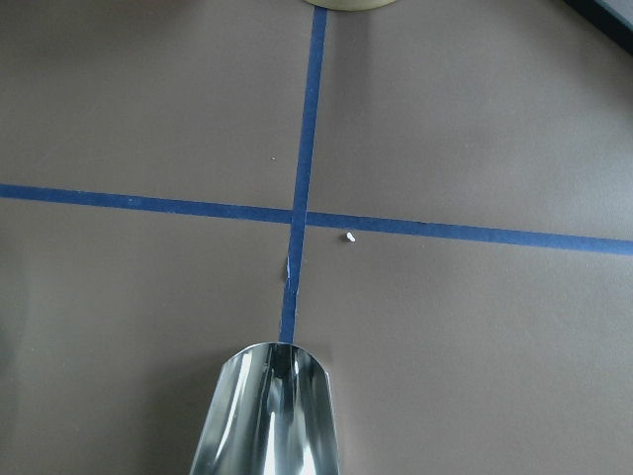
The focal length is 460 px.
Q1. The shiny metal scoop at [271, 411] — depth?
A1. The shiny metal scoop at [271, 411] has a depth from the camera of 11.8 inches.

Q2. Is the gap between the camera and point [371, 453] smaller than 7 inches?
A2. no

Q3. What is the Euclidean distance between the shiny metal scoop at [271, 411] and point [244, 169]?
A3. distance from the shiny metal scoop at [271, 411] to point [244, 169] is roughly 6.6 inches

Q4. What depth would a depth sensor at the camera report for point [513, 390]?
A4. From where the picture was taken, point [513, 390] is about 12.5 inches away.

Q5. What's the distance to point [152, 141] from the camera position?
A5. The range from the camera to point [152, 141] is 13.3 inches.

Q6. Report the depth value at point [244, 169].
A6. Point [244, 169] appears at a camera distance of 13.1 inches.

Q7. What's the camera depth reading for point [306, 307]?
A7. Point [306, 307] is at a depth of 12.8 inches.

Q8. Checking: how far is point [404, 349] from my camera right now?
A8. The z-distance from the camera to point [404, 349] is 12.6 inches.

